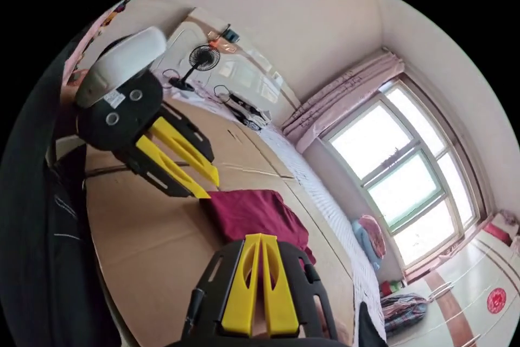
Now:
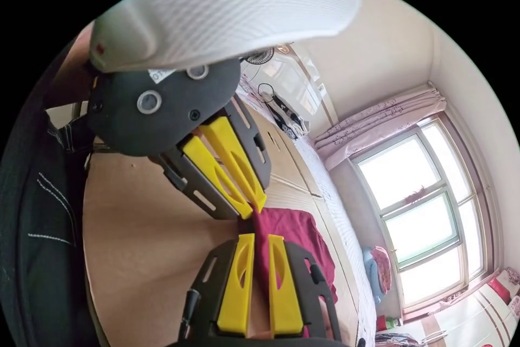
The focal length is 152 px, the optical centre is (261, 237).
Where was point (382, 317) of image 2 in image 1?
[386, 283]
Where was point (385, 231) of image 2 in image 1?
[369, 199]
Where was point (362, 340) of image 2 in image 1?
[363, 303]
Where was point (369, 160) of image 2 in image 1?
[339, 135]
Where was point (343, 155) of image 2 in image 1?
[312, 135]
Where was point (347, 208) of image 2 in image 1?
[326, 185]
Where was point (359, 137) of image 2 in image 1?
[324, 114]
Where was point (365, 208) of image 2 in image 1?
[344, 181]
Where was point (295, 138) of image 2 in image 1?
[259, 129]
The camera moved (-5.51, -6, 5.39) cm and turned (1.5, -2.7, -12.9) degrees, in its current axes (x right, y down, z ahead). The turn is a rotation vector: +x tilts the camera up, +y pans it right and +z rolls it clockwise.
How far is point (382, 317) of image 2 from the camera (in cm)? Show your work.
Match in image 1: (386, 283)
Lens distortion: too large to triangulate
Depth by eye ≈ 230.7 cm
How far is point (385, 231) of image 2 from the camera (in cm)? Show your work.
Match in image 1: (369, 199)
Lens distortion: too large to triangulate
Depth by eye ≈ 254.0 cm
